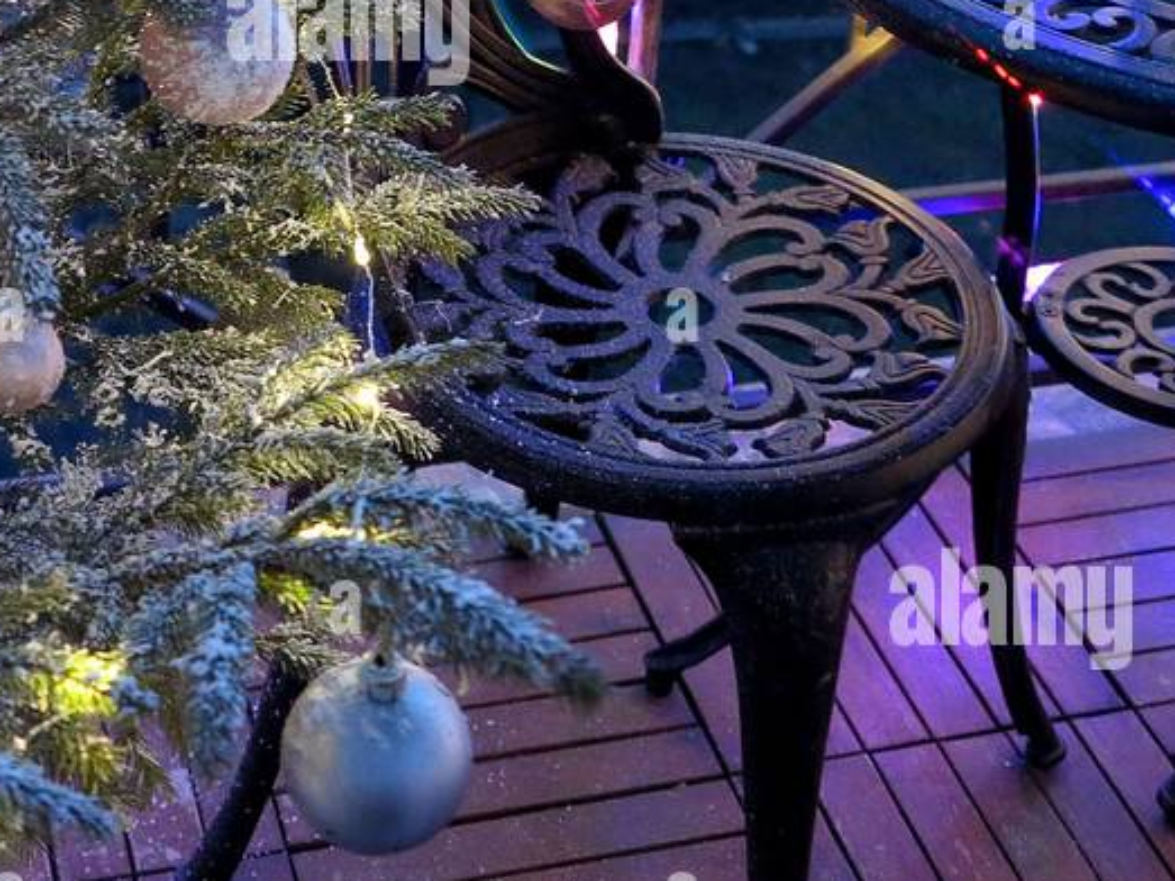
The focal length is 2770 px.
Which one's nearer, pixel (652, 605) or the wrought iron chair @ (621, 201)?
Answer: the wrought iron chair @ (621, 201)
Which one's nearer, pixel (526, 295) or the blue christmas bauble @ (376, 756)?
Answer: the blue christmas bauble @ (376, 756)
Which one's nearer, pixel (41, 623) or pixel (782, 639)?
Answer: pixel (41, 623)
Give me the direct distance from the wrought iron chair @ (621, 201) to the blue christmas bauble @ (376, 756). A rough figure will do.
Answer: about 0.6 meters
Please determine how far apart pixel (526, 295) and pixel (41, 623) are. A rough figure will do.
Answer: about 0.5 meters
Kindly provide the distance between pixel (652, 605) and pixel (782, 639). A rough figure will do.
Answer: about 0.5 meters
